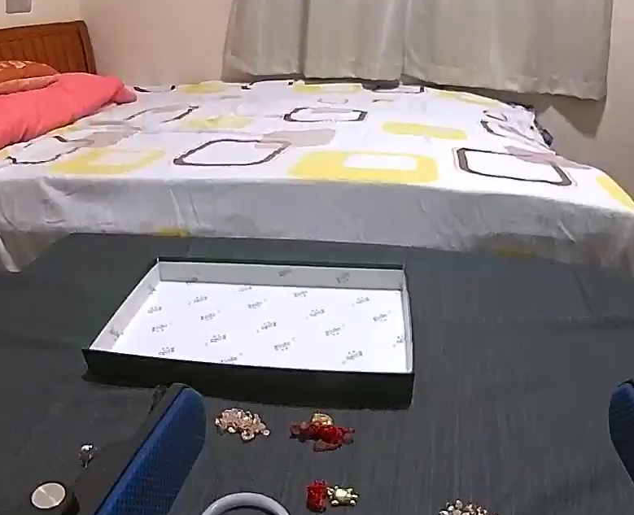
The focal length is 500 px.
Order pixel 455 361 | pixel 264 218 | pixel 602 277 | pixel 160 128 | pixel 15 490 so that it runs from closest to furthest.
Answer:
pixel 15 490 → pixel 455 361 → pixel 602 277 → pixel 264 218 → pixel 160 128

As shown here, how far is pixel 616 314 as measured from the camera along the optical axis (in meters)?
0.54

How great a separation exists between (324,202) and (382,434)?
0.46m

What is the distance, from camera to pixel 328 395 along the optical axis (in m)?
0.44

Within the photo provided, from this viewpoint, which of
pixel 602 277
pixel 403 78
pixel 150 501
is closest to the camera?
pixel 150 501

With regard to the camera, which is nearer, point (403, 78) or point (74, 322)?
point (74, 322)

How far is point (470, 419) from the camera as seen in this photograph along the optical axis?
40.7 cm

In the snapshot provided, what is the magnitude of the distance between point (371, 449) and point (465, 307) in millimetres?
264

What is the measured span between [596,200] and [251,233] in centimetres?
57.7

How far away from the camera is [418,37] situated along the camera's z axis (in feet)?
6.25

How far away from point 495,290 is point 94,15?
2449mm

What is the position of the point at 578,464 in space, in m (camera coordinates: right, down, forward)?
(0.207, 0.173, 0.343)

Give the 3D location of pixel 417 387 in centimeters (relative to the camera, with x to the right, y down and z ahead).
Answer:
(9.2, 12.3, 45.2)

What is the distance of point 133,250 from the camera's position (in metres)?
0.78

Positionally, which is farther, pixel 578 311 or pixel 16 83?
pixel 16 83

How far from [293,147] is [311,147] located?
0.04 meters

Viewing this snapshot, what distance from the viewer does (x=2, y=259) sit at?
0.96 m

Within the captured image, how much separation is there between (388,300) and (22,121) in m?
1.33

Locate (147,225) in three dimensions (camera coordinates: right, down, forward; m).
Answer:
(-0.309, -0.056, 0.869)

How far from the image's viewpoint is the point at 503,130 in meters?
1.32

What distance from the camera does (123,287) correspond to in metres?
0.64

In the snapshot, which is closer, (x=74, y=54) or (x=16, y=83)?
(x=16, y=83)

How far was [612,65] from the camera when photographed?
1.79 meters
